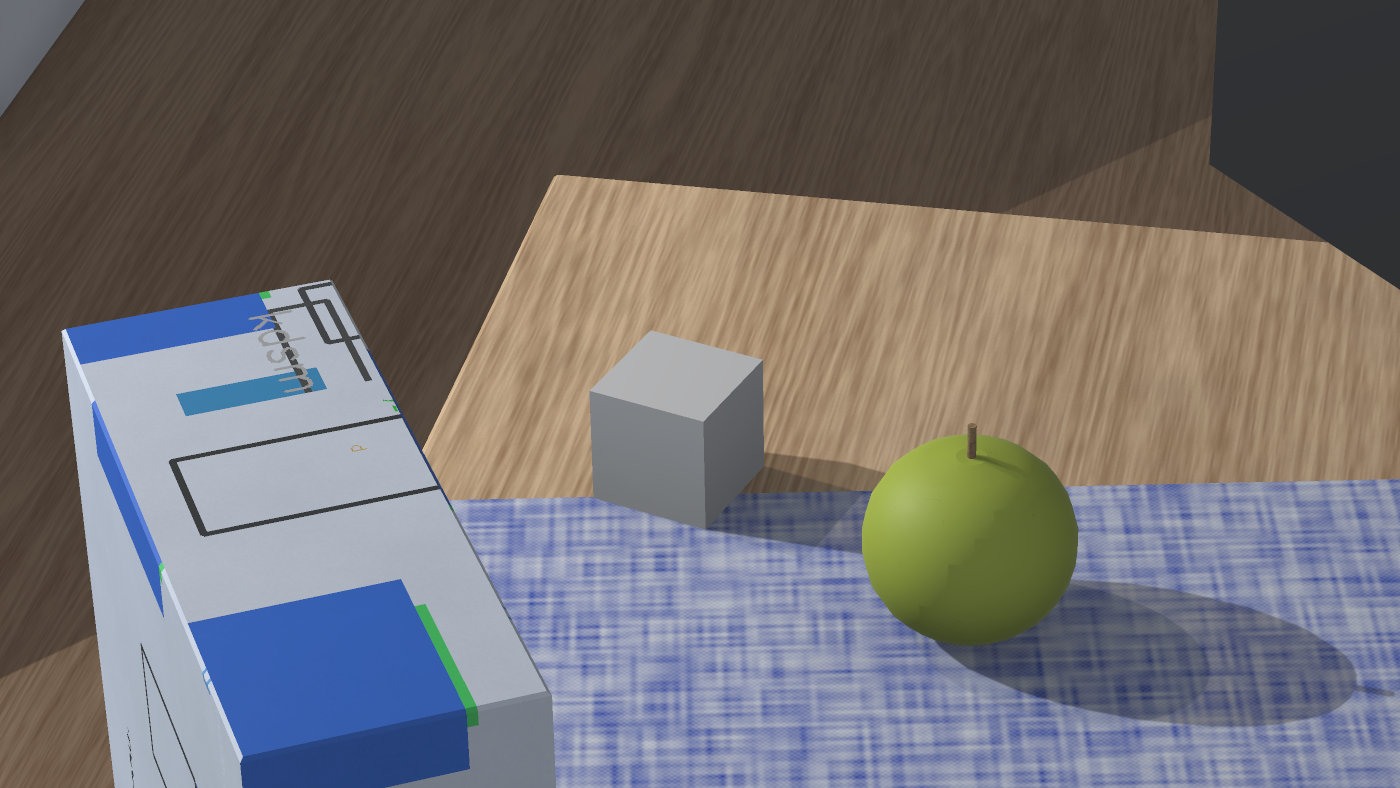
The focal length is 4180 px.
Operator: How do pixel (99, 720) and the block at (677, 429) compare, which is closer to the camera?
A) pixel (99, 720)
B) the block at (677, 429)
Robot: B) the block at (677, 429)
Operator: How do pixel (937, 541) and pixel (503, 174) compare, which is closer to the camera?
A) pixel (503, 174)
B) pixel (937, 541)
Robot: B) pixel (937, 541)
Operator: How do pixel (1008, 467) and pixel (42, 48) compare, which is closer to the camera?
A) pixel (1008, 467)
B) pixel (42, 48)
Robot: A) pixel (1008, 467)
